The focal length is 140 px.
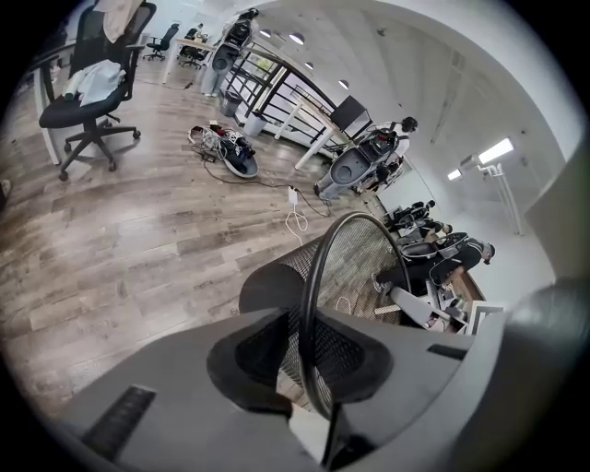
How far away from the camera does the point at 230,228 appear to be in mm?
876

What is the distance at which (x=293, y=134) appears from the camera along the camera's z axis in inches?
88.05

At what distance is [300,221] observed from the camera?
137.6cm

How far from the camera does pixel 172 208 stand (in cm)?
67.3

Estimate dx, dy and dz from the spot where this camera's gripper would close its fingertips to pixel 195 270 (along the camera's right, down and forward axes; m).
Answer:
(-0.541, 0.121, 0.530)

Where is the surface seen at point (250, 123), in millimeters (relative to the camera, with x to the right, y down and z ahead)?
(-582, -1477, 1433)

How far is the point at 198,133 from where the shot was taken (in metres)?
1.005

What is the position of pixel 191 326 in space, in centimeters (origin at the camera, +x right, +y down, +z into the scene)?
(-50.3, 42.9, 50.7)

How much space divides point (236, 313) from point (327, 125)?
6.718ft

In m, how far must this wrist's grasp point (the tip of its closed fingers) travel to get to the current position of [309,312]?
0.019

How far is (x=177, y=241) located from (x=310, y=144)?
3062mm

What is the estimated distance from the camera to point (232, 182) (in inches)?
41.39

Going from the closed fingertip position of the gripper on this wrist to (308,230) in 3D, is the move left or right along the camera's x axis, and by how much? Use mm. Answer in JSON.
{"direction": "right", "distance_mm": 120}

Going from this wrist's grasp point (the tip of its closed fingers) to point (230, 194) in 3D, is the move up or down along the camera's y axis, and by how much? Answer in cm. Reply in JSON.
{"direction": "up", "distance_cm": 38.6}

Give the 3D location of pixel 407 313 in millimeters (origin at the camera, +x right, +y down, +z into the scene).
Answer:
(169, 115, 162)

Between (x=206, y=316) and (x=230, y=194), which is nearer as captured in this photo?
(x=206, y=316)

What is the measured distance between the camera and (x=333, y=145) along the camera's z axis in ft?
10.260

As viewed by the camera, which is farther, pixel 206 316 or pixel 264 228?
pixel 264 228

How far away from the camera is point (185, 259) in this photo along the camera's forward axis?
627 millimetres

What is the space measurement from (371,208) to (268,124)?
365.2 cm

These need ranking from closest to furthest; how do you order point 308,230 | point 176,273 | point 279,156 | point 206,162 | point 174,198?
point 176,273
point 174,198
point 206,162
point 308,230
point 279,156

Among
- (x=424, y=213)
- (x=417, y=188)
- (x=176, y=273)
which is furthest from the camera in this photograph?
(x=417, y=188)

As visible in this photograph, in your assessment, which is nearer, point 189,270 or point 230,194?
point 189,270

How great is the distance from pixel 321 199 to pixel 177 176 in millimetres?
1671

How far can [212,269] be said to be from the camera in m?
0.698

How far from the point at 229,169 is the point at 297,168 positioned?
1.060 m

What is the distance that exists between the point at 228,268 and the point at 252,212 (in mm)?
482
